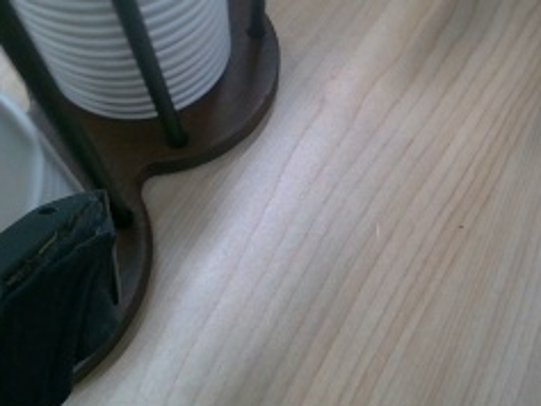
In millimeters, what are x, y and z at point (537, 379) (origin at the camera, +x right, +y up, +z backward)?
(94, -63, -168)

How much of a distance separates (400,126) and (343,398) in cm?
11.6

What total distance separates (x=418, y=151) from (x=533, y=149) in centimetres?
5.2

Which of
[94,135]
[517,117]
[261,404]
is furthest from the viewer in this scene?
[517,117]

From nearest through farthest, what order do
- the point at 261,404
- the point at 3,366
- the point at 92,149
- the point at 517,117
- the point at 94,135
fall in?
the point at 3,366, the point at 92,149, the point at 261,404, the point at 94,135, the point at 517,117

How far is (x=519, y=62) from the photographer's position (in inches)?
9.13

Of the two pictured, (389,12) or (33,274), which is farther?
(389,12)

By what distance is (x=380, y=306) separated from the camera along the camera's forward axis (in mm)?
179

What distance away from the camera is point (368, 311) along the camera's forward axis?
0.586 ft

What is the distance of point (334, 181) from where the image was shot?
0.202 meters

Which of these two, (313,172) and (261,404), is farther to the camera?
(313,172)

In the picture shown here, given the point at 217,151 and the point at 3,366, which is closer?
the point at 3,366

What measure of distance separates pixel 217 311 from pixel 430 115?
0.126 metres

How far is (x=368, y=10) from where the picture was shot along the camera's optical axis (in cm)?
24.5

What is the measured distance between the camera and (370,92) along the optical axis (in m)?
0.222

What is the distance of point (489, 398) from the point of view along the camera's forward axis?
0.165 m

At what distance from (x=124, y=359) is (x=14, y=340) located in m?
0.113

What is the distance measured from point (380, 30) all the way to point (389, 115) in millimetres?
51

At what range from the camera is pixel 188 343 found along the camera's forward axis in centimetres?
17.3

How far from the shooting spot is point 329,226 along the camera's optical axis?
19.3 centimetres

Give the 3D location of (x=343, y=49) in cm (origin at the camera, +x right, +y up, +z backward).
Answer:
(3.5, 7.4, -23.3)

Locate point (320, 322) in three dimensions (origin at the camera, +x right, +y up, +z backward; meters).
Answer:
(0.018, -0.043, -0.177)

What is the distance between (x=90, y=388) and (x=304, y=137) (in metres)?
0.124
